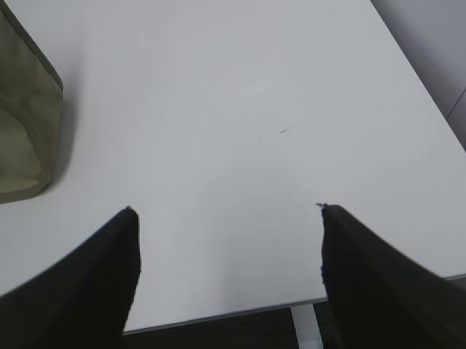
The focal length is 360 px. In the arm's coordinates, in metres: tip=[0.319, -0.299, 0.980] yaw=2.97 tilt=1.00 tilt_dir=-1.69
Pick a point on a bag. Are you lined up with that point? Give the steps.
Bag: at (31, 85)
Where the gripper would land if lowered vertically: (251, 328)
Gap right in the picture ≈ -0.225 m
Gap up in the picture ≈ 0.241 m
Picture right, in the arm's axes = (cos(yaw), sin(yaw)) = (cos(2.97), sin(2.97)) = (-0.985, 0.171)
Picture up, in the arm's axes = (-sin(yaw), cos(yaw)) = (-0.171, -0.985)
Move = gap right * picture right + gap up * picture up = -0.225 * (-0.985, 0.171) + 0.241 * (-0.171, -0.985) = (0.180, -0.276) m
Target = tip + move = (0.319, -0.299) + (0.180, -0.276) = (0.499, -0.575) m
Distance to move = sqrt(0.180^2 + (-0.276)^2) = 0.330 m
Lined up (within 0.02 m)? 0.330 >= 0.02, so no
